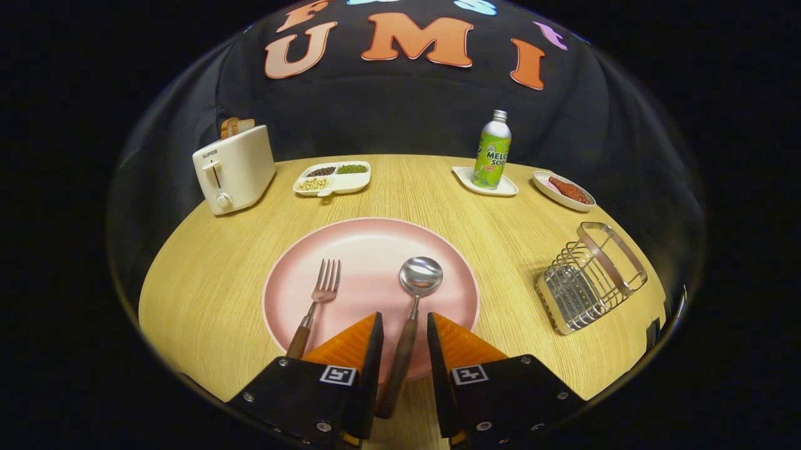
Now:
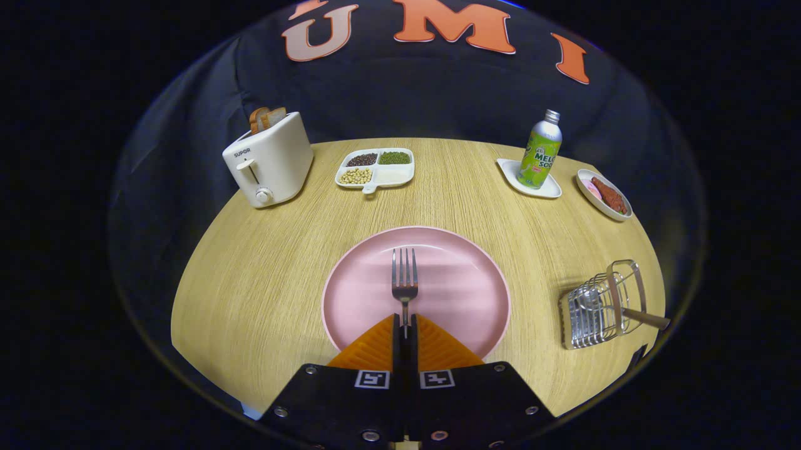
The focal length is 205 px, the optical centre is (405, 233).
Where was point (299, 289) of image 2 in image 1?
[247, 286]
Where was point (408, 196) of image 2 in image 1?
[363, 200]
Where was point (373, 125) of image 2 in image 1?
[334, 144]
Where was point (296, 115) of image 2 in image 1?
[263, 127]
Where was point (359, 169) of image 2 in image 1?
[317, 179]
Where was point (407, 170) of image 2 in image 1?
[363, 177]
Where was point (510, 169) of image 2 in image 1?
[466, 174]
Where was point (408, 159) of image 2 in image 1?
[365, 169]
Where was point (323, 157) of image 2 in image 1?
[285, 172]
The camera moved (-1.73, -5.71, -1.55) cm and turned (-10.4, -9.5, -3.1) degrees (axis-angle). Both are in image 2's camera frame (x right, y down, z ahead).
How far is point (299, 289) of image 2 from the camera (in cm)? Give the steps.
Match in image 1: (247, 286)
Lens distortion: too large to triangulate
Depth by eye ~ 23.1 cm
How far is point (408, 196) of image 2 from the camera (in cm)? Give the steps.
Match in image 1: (363, 200)
Lens distortion: small
With the camera's turn undone = (363, 200) rotated by (10.4, 9.5, 3.1) degrees = (399, 160)
Disparity in y = 160 - 196 = -36 px
Pixels from centre = 160 - 233 = -73 px
Depth = (focal length * move down - pixels from centre * move ahead) / disparity = (205 * (-5.71) - (-73) * (-1.55)) / (-36) = (-1170.55 - 113.15) / (-36) = -1283.7 / (-36) = 35.7 cm
